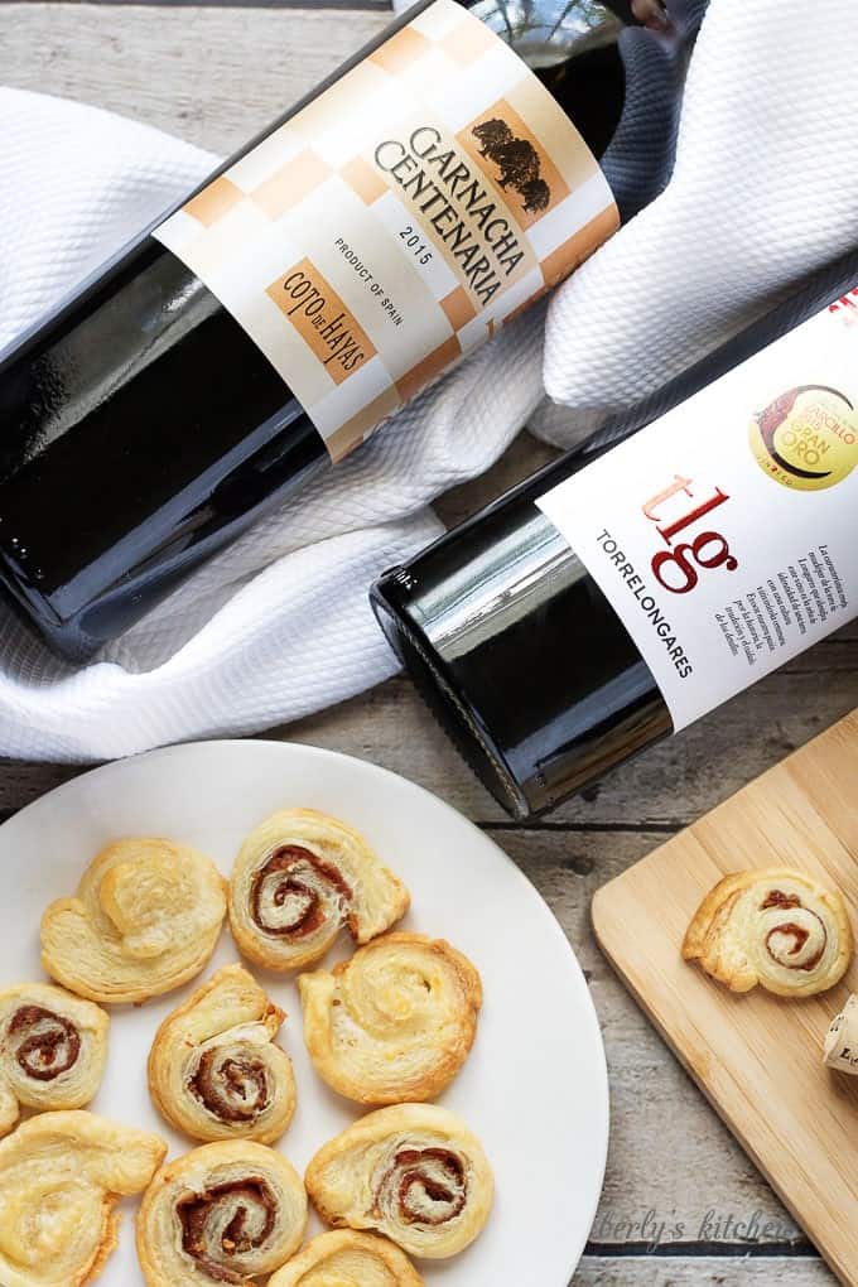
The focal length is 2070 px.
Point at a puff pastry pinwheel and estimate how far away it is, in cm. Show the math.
Location: (405, 1179)
Endpoints: (311, 1162), (492, 1195)
Apparent span = √((492 - 311)² + (1195 - 1162)²) = 184 px
Actual span ≈ 4.9 cm
Distance = focal length × actual span / apparent span = 2070 × 4.9 / 184 = 55.1 cm
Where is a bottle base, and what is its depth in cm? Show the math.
Location: (449, 705)
Endpoints: (372, 587), (526, 819)
Apparent span = √((526 - 372)² + (819 - 587)²) = 278 px
Actual span ≈ 7.6 cm
Distance = focal length × actual span / apparent span = 2070 × 7.6 / 278 = 56.6 cm
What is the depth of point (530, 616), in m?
0.524
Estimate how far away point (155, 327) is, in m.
0.515
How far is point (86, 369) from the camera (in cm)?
51.8
